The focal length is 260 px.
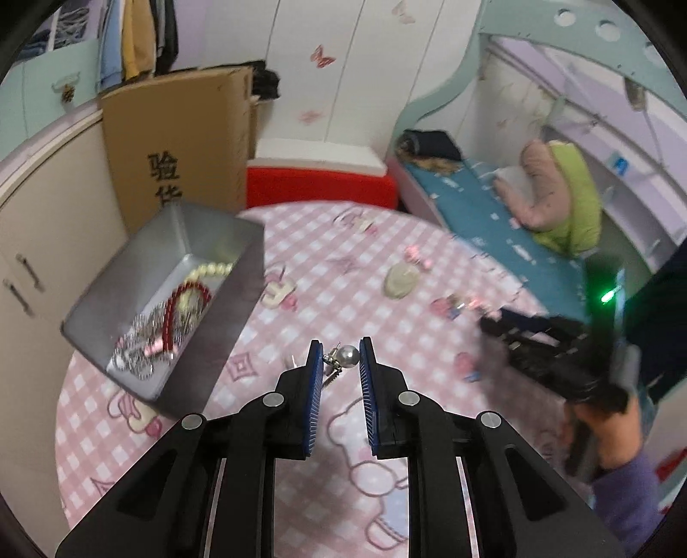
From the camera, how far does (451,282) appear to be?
0.939ft

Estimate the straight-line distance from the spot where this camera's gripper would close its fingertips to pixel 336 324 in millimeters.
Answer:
91

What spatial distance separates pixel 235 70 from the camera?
1.673 feet

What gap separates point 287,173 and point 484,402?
3.753ft

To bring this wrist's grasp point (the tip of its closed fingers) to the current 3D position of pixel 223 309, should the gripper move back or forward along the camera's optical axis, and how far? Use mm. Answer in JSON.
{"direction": "forward", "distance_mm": 22}

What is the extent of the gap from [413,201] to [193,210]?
1.169 meters

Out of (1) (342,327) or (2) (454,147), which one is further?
(2) (454,147)

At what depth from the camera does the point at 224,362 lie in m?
0.176

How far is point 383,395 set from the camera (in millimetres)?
79

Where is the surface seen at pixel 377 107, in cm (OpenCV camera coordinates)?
(21.2, -98.7, 122.1)

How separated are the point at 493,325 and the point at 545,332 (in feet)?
0.211

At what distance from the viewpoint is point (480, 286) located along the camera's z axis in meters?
0.293

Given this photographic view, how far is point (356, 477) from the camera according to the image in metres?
0.144

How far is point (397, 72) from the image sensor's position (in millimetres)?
1051

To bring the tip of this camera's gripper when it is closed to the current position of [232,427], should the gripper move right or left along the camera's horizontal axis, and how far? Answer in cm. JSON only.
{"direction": "left", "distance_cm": 2.8}

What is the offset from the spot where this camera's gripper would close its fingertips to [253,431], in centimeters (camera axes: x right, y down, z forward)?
(-2.2, 0.3, -7.2)

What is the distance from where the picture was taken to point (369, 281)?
0.260 meters

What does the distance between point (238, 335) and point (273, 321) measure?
32 millimetres

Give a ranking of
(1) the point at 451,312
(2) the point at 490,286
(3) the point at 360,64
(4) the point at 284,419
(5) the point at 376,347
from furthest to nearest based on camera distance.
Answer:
(3) the point at 360,64
(2) the point at 490,286
(1) the point at 451,312
(5) the point at 376,347
(4) the point at 284,419

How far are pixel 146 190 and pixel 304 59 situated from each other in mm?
976

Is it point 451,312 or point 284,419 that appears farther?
point 451,312

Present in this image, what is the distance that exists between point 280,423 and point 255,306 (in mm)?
160

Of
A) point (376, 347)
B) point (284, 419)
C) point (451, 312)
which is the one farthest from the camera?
point (451, 312)

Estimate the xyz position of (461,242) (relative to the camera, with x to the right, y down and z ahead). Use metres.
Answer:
(0.175, -0.062, 0.347)

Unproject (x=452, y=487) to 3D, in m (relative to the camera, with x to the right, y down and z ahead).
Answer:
(0.024, 0.042, 0.039)

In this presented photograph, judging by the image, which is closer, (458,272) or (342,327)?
(342,327)

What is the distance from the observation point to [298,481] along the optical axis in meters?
0.135
